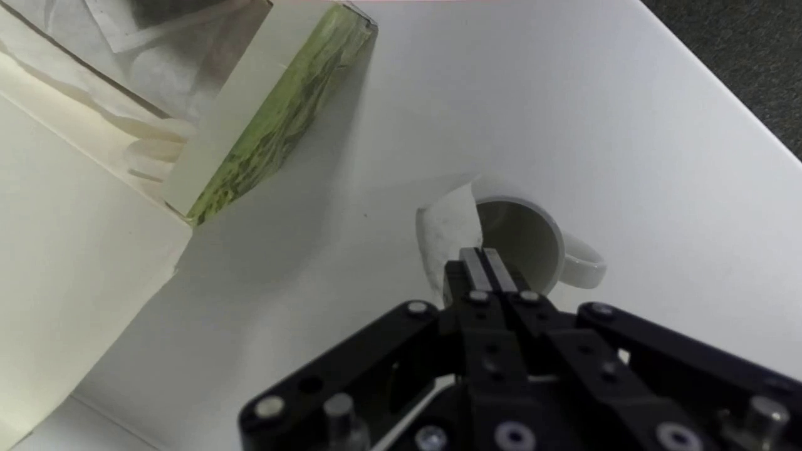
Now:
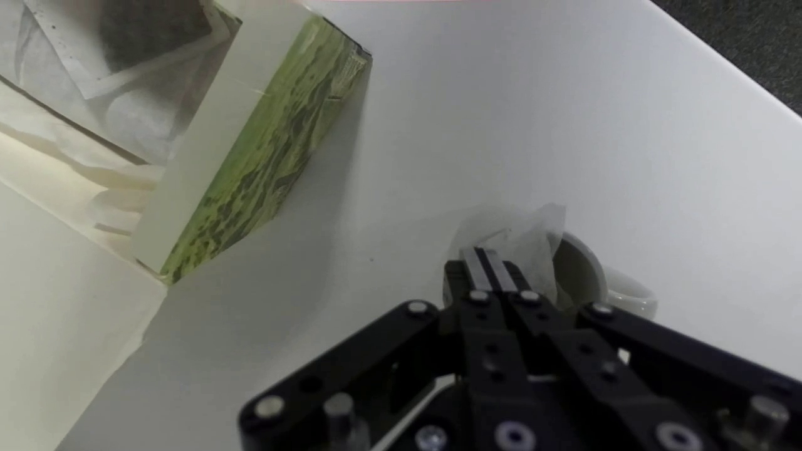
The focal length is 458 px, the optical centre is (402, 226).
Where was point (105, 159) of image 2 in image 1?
[131, 109]
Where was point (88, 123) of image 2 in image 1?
[112, 73]
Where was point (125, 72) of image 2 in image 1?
[151, 30]
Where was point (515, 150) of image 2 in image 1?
[502, 124]
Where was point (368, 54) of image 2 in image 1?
[375, 25]
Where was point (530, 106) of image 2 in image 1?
[519, 85]
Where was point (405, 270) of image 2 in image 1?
[394, 226]
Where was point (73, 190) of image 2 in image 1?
[106, 137]
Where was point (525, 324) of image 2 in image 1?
on the gripper
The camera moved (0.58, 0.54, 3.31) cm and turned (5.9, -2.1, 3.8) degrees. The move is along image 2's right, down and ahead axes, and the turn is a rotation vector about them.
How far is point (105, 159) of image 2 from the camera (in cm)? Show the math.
Match in image 1: (131, 109)
Lens distortion: small
Corrected for the turn = (131, 109) rotated by (-5.9, 2.1, -3.8) degrees = (153, 177)
Disparity in x = 153 − 105 = 48 px
Pixels from centre = 153 − 402 = -249 px
Depth = (focal length × move right − pixels from centre × move ahead) / disparity = (458 × 0.58 − (-249) × 3.31) / 48 = (265.64 − (-824.19)) / 48 = 1089.83 / 48 = 22.7 cm
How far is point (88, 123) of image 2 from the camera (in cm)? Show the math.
Match in image 1: (112, 73)
Lens distortion: small
Corrected for the turn = (112, 73) rotated by (-5.9, 2.1, -3.8) degrees = (135, 144)
Disparity in x = 135 − 88 = 47 px
Pixels from centre = 135 − 402 = -267 px
Depth = (focal length × move right − pixels from centre × move ahead) / disparity = (458 × 0.58 − (-267) × 3.31) / 47 = (265.64 − (-883.77)) / 47 = 1149.41 / 47 = 24.5 cm
